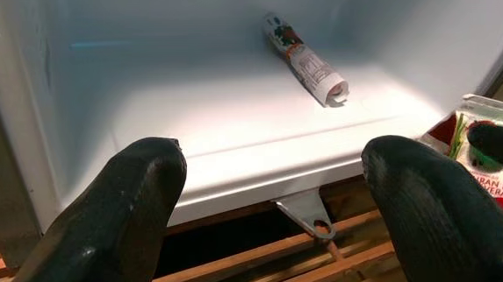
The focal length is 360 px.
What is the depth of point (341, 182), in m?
0.327
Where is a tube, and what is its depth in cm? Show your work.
Pixel: (306, 61)
Edges: (292, 72), (314, 51)
Size in the image = sqrt((314 - 292)**2 + (72 - 51)**2) = 30 px
Real size ~ 3.2 cm
Depth = focal length * real size / size in the image = 360 * 3.2 / 30 = 38.4 cm
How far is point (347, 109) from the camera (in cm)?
35.5
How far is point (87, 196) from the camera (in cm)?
6.9
